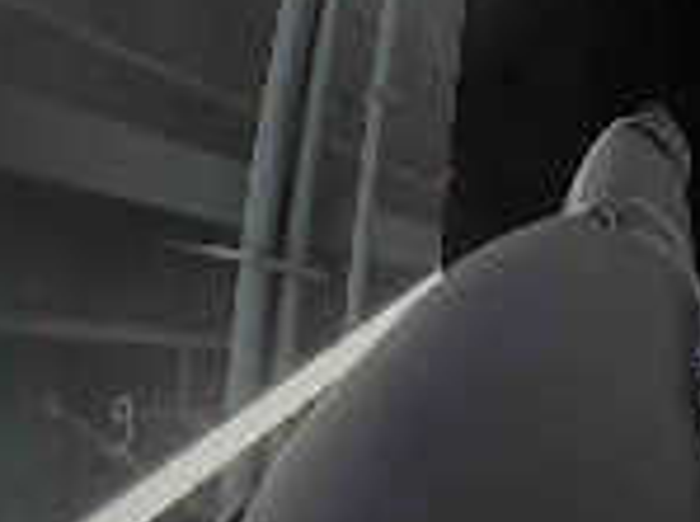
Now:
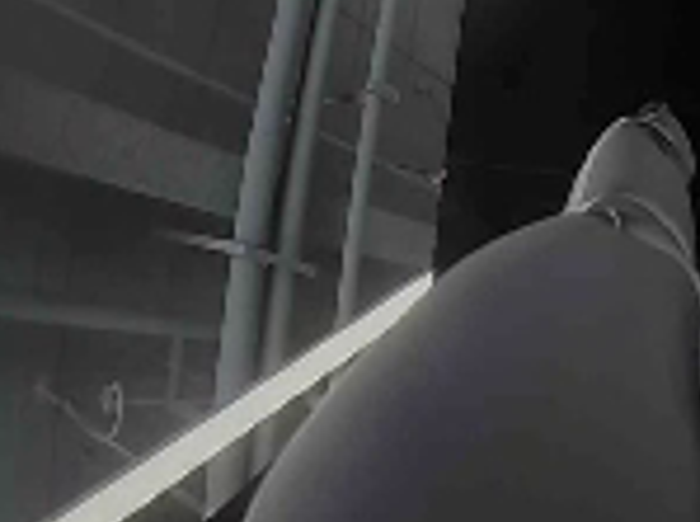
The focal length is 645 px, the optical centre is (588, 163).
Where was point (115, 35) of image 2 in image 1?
[117, 47]
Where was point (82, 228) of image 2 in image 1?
[89, 241]
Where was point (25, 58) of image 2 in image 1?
[28, 74]
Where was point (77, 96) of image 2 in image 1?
[81, 110]
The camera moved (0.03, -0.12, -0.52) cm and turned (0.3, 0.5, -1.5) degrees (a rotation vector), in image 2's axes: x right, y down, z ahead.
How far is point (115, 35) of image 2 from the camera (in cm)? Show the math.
Same point in image 1: (117, 47)
Lens distortion: too large to triangulate
Depth by eye ≈ 186.7 cm
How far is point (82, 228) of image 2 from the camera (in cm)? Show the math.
Same point in image 1: (89, 241)
Lens distortion: too large to triangulate
Depth by eye ≈ 184.8 cm
